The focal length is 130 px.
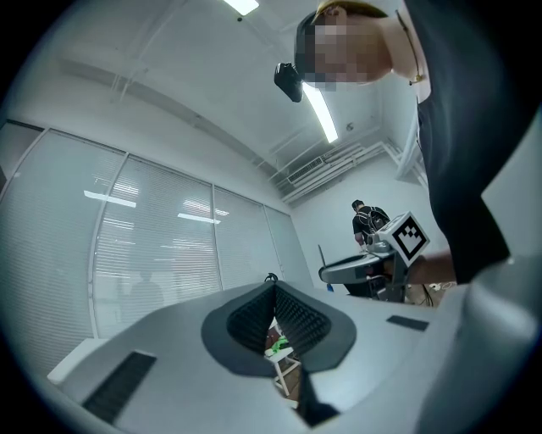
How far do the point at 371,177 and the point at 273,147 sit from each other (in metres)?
2.249

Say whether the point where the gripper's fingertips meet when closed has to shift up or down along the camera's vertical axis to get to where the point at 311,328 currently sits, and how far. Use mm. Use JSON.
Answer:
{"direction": "down", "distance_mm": 19}

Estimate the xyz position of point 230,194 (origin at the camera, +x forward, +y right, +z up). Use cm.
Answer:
(179.8, -58.8, 32.0)

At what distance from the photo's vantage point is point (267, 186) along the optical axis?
2.863m

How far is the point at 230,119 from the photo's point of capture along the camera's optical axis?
1.732 meters

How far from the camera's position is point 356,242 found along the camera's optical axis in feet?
7.415

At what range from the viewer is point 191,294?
85.6 centimetres

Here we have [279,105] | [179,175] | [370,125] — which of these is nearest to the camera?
[179,175]

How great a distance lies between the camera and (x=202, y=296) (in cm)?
91.7

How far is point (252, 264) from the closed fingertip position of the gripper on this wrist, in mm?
1530

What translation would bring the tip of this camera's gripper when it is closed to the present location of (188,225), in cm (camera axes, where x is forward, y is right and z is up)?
(100.6, -81.2, -3.0)

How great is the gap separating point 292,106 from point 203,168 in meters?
1.751

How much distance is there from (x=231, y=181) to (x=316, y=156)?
7.011ft

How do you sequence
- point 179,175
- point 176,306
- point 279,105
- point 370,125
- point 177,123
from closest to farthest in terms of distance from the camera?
point 176,306
point 179,175
point 177,123
point 279,105
point 370,125

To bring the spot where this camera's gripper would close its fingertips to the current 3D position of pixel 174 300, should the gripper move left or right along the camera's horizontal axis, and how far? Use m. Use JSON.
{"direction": "left", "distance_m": 0.747}

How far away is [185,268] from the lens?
92.7cm

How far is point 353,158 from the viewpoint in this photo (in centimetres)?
227.6

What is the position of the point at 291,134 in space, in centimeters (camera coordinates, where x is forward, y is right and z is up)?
(223.8, 40.3, 161.3)

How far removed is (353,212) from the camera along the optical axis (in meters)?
2.444

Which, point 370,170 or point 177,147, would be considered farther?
point 370,170

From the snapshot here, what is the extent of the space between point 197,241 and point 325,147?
3060 millimetres

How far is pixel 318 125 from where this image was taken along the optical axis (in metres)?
2.107

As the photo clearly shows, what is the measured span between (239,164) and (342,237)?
8.417ft

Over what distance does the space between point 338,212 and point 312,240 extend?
844 mm

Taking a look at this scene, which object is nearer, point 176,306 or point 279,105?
point 176,306

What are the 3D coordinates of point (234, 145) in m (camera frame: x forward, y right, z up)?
(2.317, -0.742, 1.428)
